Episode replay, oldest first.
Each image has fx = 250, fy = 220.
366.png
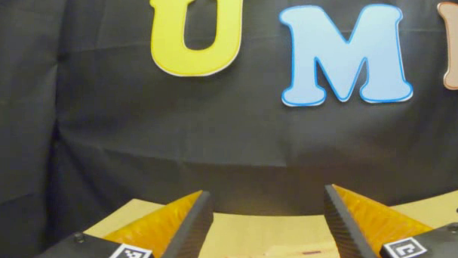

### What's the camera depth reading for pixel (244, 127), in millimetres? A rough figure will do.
675

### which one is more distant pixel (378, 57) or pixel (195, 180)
pixel (195, 180)

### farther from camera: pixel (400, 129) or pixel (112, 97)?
pixel (112, 97)

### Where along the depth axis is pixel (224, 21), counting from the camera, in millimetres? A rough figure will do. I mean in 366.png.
637

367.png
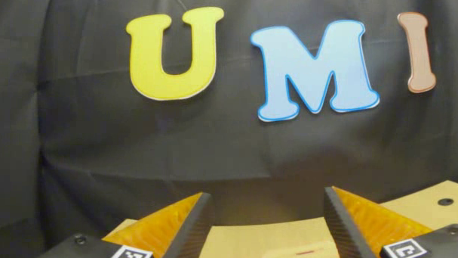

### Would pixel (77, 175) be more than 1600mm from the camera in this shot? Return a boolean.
False

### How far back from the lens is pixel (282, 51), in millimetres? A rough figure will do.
654

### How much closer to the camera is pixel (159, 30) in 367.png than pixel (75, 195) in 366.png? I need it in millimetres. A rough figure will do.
182

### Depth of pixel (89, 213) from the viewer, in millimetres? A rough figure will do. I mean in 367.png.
801

